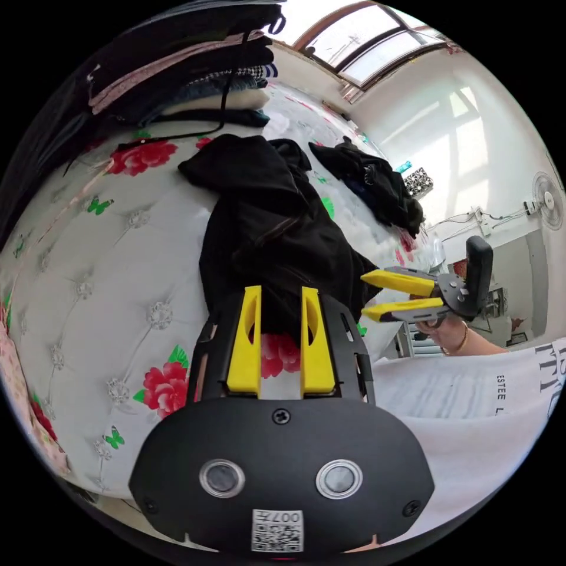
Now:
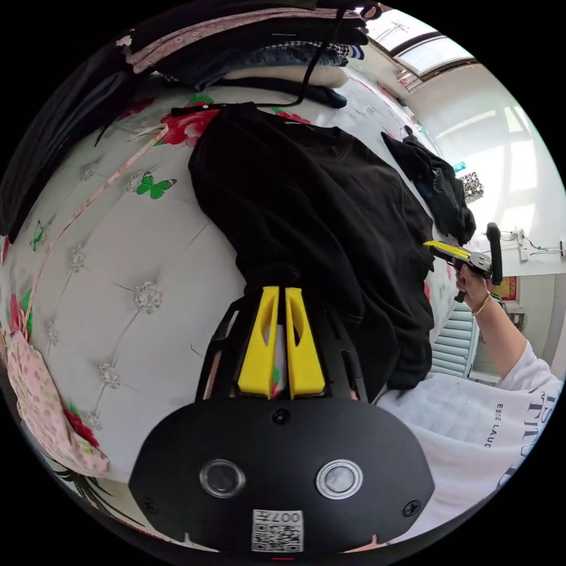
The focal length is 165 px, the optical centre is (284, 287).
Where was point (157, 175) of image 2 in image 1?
[102, 198]
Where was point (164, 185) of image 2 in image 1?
[105, 205]
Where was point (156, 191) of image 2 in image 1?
[100, 210]
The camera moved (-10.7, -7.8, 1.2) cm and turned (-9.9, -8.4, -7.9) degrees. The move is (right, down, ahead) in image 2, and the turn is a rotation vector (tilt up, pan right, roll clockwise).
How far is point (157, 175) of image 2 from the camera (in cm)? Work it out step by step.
In image 1: (102, 198)
Lens distortion: too large to triangulate
Depth by eye ≈ 16.0 cm
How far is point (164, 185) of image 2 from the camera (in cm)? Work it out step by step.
In image 1: (105, 205)
Lens distortion: too large to triangulate
Depth by eye ≈ 16.5 cm
